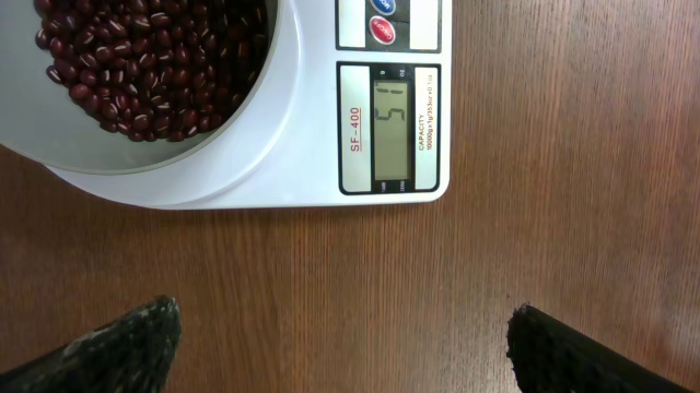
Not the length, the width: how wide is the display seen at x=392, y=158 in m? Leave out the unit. 0.019
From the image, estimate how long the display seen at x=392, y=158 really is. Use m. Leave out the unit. 0.052
